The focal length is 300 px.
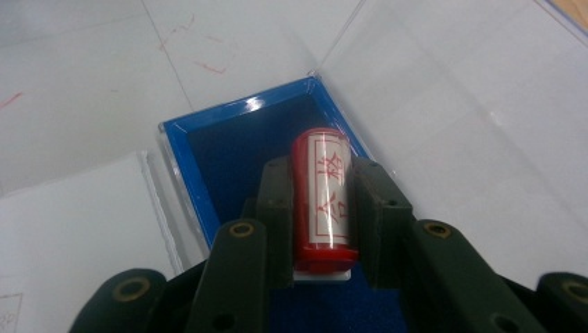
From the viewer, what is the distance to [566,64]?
0.219 m

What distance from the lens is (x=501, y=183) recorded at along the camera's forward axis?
0.167m

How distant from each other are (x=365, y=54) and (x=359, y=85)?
0.087 ft

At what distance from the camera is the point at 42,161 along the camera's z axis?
0.143 m

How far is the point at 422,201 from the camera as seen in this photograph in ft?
0.518

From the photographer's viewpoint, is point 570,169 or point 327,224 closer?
point 327,224

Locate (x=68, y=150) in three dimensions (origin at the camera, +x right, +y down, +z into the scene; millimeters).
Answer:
(-110, -8, 146)

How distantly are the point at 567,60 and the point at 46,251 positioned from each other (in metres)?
0.339

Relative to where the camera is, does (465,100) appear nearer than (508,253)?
No

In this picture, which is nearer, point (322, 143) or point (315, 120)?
point (322, 143)

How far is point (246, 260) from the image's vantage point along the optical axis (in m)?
0.059

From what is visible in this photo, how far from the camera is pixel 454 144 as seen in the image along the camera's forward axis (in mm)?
175

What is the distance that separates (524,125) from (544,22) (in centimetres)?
11.7

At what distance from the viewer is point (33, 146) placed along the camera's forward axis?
14.5 centimetres

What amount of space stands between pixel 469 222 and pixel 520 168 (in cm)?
5.2

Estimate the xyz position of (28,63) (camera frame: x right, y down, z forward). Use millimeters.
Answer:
(-146, -57, 165)

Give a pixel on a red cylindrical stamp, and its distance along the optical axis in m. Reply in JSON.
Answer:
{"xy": [322, 201], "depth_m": 0.084}

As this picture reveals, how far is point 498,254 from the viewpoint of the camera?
149 millimetres
